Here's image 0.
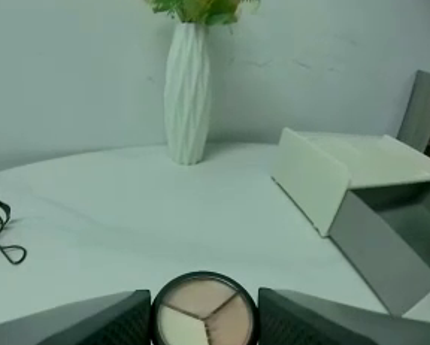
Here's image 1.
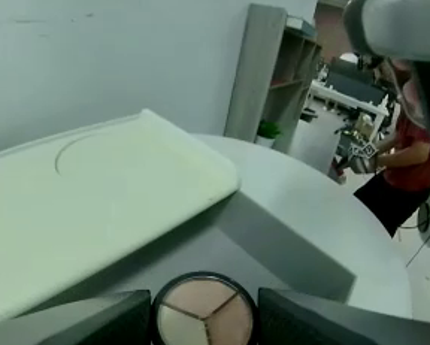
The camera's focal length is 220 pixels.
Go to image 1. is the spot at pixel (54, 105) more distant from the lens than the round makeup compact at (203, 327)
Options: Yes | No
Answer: Yes
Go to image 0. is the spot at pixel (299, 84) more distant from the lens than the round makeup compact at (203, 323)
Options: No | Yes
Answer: Yes
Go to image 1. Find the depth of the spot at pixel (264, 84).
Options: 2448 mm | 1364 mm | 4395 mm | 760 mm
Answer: 760 mm
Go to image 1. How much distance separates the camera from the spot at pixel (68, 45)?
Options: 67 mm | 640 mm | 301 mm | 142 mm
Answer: 301 mm
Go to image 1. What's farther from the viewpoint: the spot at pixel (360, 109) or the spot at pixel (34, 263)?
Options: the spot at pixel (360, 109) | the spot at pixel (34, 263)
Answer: the spot at pixel (360, 109)
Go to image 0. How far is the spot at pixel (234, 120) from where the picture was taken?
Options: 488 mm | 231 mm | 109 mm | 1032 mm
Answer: 488 mm
